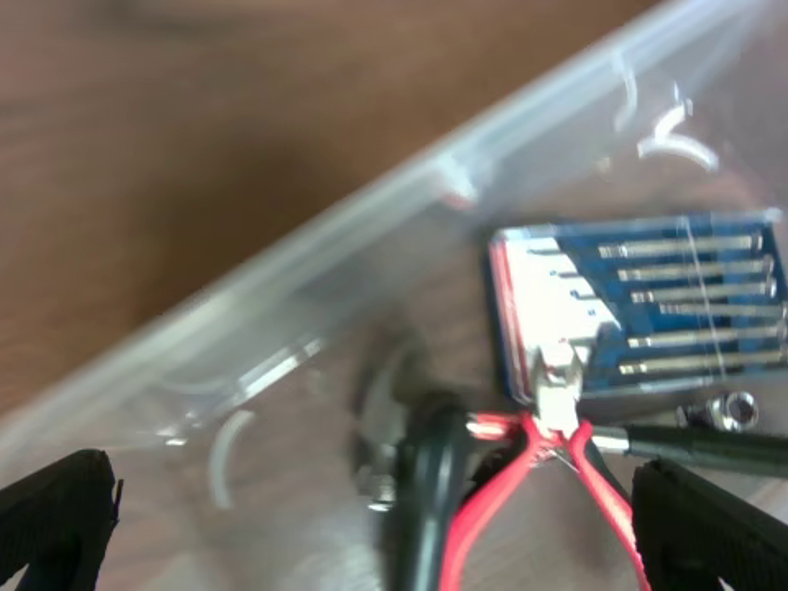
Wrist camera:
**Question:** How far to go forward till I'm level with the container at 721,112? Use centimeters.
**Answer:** Roughly 21.5 centimeters

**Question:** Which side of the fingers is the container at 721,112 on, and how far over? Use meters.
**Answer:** Right by 0.177 meters

